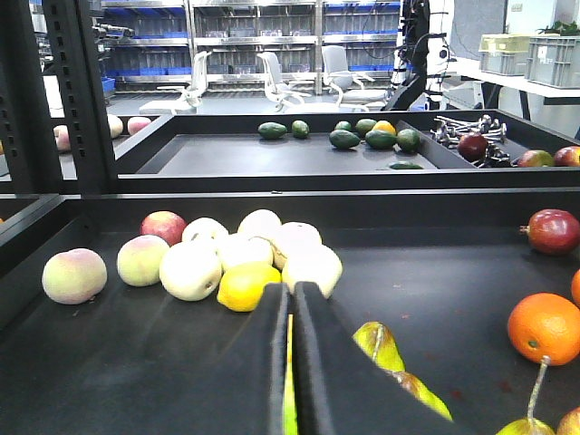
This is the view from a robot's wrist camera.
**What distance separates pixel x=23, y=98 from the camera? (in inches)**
33.3 in

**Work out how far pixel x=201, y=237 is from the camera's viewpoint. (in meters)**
0.696 m

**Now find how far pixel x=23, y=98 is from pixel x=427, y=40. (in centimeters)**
192.3 cm

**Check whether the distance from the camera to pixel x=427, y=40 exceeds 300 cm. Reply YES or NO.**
NO

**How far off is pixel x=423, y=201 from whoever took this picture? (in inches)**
33.0 in

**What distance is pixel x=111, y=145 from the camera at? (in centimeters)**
91.6 cm

